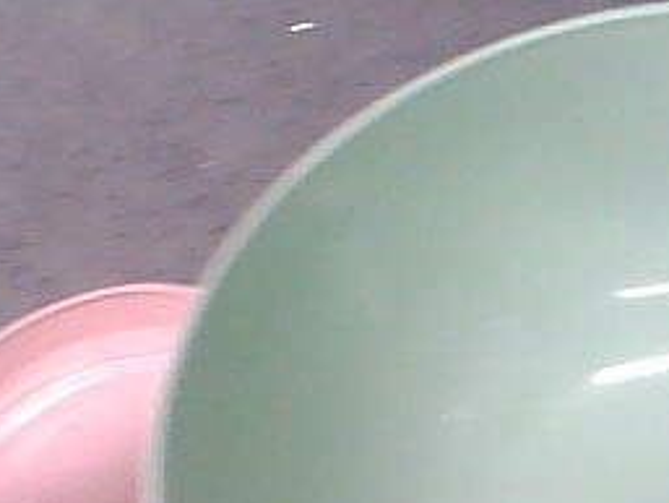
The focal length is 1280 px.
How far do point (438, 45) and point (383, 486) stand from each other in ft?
0.77

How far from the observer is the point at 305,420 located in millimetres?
324

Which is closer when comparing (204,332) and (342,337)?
(204,332)

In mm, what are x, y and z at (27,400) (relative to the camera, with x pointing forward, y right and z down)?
(466, -113, 55)

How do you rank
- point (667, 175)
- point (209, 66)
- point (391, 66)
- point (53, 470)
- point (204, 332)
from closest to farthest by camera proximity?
point (204, 332), point (667, 175), point (53, 470), point (391, 66), point (209, 66)

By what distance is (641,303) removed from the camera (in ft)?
1.16

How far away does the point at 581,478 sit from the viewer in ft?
1.12

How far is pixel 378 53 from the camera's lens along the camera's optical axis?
0.53 meters

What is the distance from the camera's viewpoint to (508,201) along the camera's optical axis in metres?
0.35

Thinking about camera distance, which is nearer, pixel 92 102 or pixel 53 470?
pixel 53 470

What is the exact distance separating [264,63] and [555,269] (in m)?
0.24

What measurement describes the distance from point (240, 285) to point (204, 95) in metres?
0.27

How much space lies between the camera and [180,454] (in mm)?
290

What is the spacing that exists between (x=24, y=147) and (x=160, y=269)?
0.497 ft

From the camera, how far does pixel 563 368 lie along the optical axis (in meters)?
0.36

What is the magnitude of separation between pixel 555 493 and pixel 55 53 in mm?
416

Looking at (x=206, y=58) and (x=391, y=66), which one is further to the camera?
(x=206, y=58)

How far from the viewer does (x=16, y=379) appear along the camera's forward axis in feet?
1.54

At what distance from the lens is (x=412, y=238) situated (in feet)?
1.13

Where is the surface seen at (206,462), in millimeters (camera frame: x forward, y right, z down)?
(295, -29, 49)

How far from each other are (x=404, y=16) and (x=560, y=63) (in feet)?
0.73

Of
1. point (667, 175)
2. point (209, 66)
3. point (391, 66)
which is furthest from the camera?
point (209, 66)

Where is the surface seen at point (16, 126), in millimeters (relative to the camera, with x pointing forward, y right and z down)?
(629, -158, -62)
